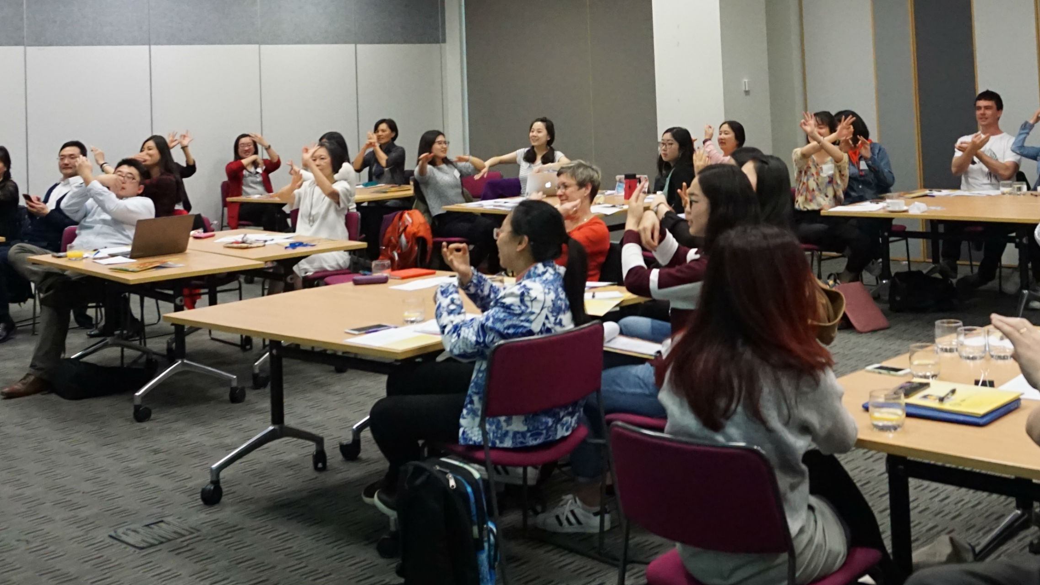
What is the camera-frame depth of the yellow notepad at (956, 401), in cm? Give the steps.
Edges: (906, 399), (1018, 394)
Physical size across the line of sight ≈ 27.0 cm
Apparent size = √((1018 - 906)² + (399 - 394)²) = 112 px
Focal length ≈ 1200 px
Distance = focal length · physical size / apparent size = 1200 · 27.0 / 112 = 289.3 cm
